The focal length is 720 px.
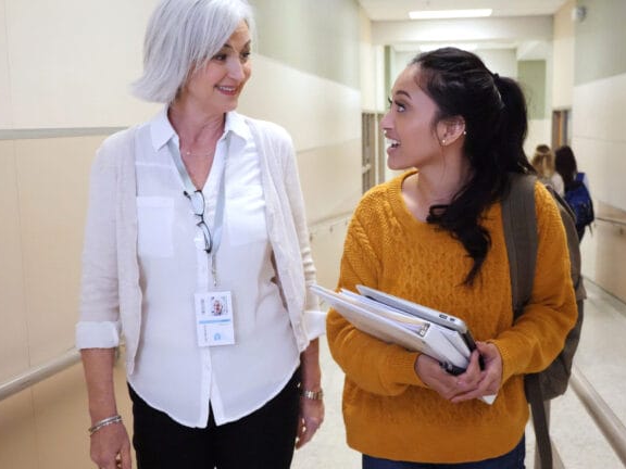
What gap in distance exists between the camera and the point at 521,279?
1.66m

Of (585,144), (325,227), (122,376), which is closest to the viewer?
(122,376)

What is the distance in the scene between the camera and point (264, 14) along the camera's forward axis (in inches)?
195

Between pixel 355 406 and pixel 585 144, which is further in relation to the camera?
pixel 585 144

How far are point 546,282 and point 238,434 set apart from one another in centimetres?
82

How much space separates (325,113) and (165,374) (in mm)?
6605

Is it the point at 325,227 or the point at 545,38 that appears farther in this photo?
the point at 545,38

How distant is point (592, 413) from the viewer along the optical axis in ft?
6.94

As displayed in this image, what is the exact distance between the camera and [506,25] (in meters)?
13.5

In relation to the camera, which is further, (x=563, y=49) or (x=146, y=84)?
(x=563, y=49)

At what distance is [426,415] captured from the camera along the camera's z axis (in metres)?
1.66

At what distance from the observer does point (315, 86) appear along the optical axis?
24.3 ft

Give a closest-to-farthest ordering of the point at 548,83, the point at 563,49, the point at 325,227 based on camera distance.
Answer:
the point at 325,227 < the point at 563,49 < the point at 548,83

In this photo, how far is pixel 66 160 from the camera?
8.52 ft

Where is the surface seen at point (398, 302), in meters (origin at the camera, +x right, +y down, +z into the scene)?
(0.17, 0.14, 1.48)

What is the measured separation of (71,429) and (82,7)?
1.55 meters

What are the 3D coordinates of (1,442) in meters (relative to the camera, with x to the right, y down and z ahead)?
(-0.96, 0.64, 2.22)

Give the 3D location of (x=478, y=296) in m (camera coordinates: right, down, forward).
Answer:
(0.38, 0.14, 1.64)

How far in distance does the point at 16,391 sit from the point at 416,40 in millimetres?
12840

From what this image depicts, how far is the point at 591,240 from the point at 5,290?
796 centimetres

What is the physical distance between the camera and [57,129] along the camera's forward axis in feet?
8.31

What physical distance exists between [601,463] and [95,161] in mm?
3289

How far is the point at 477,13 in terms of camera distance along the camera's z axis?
13.0m
